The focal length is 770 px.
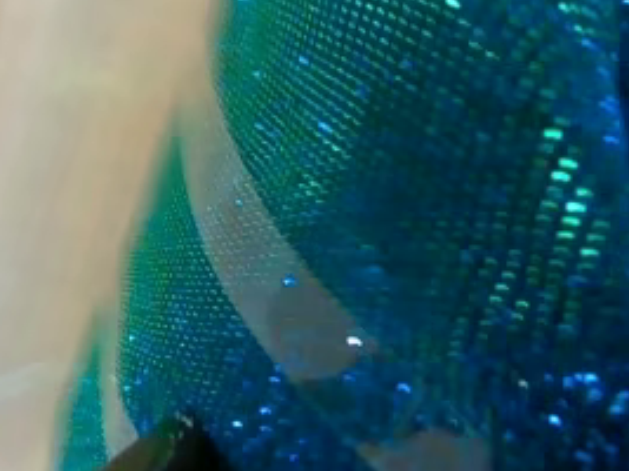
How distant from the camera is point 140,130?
260 millimetres

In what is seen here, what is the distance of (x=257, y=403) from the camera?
93mm

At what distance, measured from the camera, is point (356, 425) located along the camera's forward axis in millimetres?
85

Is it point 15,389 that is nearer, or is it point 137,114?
point 137,114

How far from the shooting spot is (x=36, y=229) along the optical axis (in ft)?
0.959

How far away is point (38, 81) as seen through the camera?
27.8 centimetres

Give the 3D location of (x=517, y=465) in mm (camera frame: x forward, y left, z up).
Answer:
(73, -20, -22)

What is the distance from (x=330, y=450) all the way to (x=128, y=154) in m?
0.197

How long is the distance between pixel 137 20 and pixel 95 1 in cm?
1.9

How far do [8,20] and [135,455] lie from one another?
0.775ft

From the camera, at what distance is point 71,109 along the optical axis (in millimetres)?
273

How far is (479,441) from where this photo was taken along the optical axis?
0.251 ft

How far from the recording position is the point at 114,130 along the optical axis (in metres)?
0.266

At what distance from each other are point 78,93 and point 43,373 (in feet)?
0.358

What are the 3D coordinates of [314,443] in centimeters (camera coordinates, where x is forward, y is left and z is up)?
(8.7, 0.0, -2.3)

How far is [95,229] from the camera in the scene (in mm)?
279

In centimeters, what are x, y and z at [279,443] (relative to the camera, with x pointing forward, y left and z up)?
(8.9, 0.4, -2.3)

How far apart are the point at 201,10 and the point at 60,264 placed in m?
0.111

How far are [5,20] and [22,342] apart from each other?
121 mm
